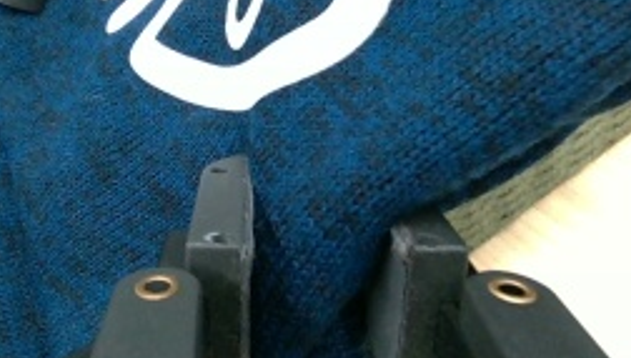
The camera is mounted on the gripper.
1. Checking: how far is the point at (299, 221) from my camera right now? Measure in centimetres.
~8.3 centimetres
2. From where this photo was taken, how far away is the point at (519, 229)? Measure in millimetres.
~322 millimetres
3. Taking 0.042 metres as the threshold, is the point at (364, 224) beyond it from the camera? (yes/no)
yes
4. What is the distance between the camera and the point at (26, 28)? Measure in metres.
~0.169 metres
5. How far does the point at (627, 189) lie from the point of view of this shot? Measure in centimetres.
~32.4 centimetres
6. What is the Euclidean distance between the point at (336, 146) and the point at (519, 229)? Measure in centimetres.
~26.3 centimetres
